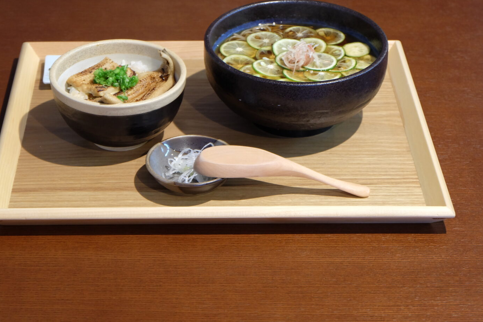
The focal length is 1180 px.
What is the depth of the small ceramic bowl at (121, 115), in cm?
117.2
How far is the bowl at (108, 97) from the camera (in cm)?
117.2
